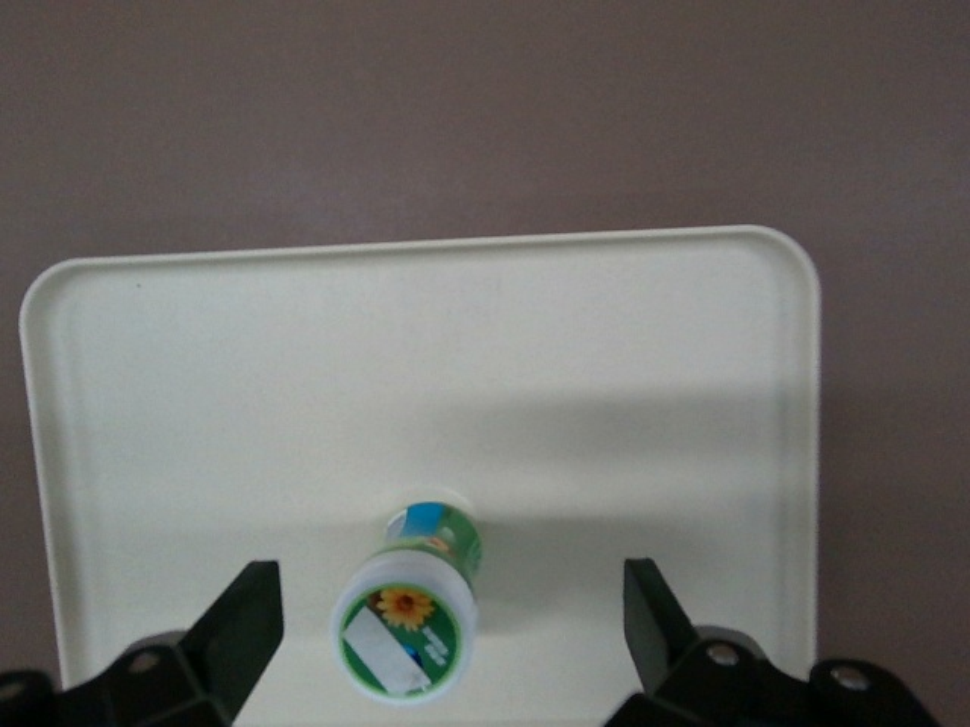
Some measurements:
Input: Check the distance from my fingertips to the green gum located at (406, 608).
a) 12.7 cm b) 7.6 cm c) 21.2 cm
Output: b
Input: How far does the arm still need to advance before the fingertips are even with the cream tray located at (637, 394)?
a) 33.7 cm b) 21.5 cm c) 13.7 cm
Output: c
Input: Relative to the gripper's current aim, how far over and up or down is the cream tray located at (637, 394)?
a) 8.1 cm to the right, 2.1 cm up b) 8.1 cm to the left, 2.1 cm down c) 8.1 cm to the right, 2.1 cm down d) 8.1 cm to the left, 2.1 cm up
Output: a
